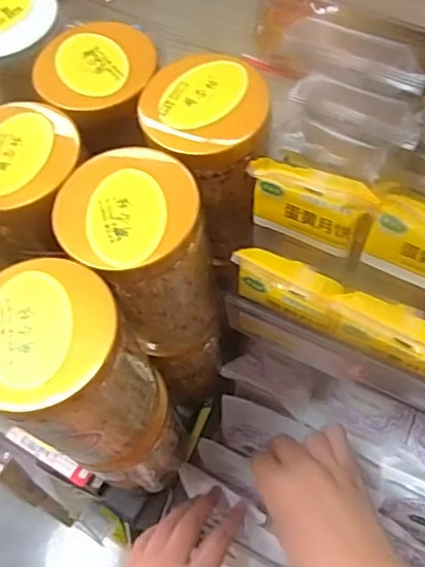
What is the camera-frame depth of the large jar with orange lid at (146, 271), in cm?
44.5
